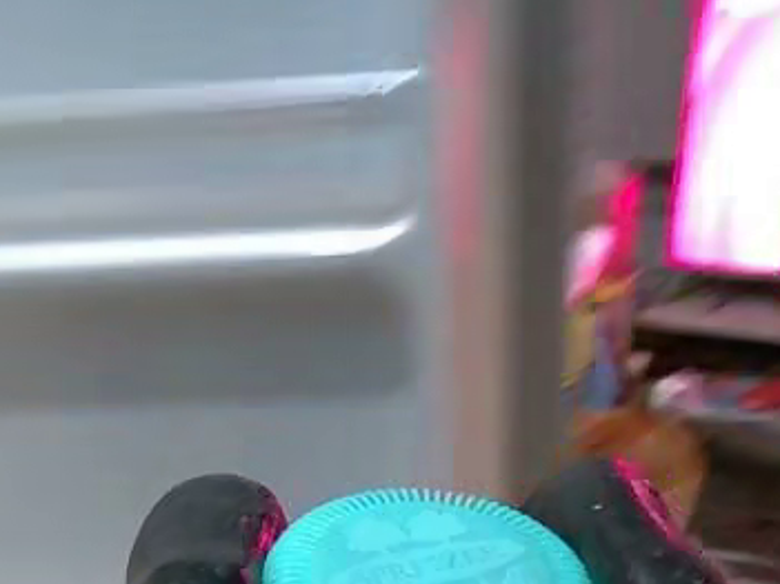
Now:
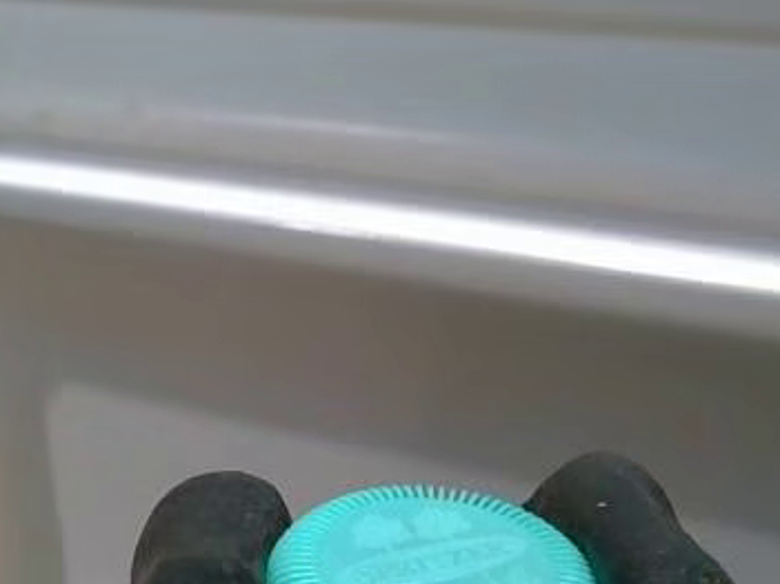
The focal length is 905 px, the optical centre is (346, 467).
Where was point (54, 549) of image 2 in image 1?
out of view
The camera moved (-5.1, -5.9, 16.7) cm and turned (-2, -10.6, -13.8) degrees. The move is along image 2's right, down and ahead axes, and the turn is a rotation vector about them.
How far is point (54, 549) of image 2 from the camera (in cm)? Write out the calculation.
Match in image 1: out of view, so can't triangulate
Depth by eye ≈ 33.8 cm
